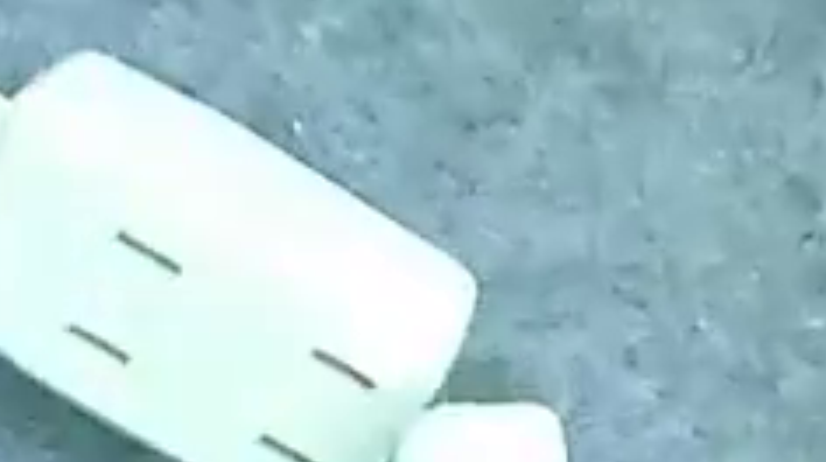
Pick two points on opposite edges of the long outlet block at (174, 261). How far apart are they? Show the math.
Physical span ≈ 3.3 cm
Opposite edges: (83, 407), (254, 134)
Span in the image = √((254 - 83)² + (407 - 134)²) = 322 px
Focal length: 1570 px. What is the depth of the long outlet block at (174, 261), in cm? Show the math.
Distance = focal length × physical span / span in the image = 1570 × 3.3 / 322 = 16.1 cm
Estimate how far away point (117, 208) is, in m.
0.154
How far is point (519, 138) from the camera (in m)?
0.168
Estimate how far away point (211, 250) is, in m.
0.156
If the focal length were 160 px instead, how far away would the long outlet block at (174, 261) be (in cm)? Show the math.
Distance = focal length × physical span / span in the image = 160 × 3.3 / 322 = 1.6 cm
